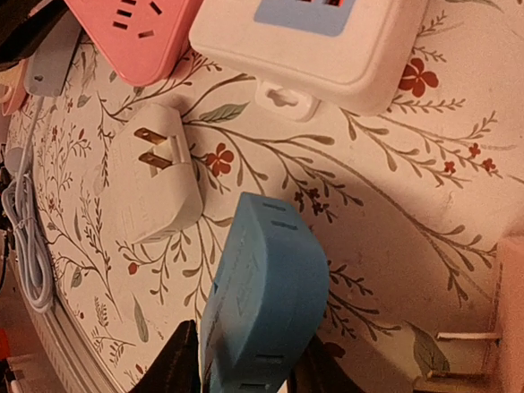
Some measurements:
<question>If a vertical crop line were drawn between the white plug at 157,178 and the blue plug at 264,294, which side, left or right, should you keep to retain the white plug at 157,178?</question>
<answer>left</answer>
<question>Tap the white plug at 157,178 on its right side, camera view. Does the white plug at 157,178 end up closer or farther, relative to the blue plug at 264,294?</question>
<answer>farther</answer>
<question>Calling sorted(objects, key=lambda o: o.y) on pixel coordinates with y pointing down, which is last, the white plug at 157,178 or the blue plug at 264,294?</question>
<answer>the blue plug</answer>
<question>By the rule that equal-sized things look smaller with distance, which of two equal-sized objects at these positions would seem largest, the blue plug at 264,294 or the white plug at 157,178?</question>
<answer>the blue plug</answer>
